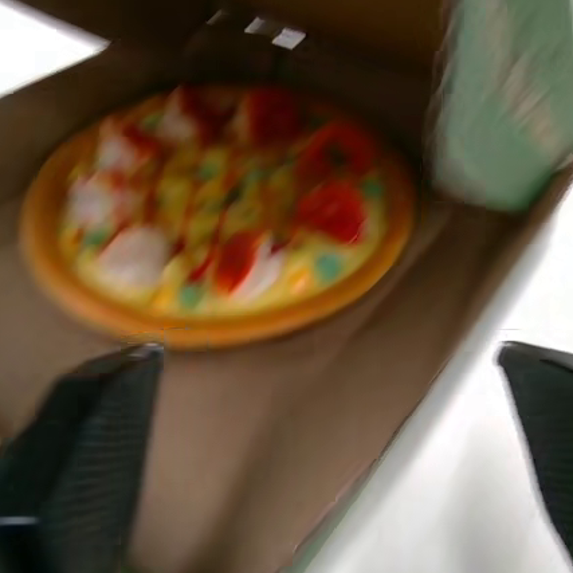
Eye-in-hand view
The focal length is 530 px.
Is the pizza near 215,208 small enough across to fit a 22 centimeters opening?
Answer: Yes
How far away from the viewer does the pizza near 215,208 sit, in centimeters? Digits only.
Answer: 22.2
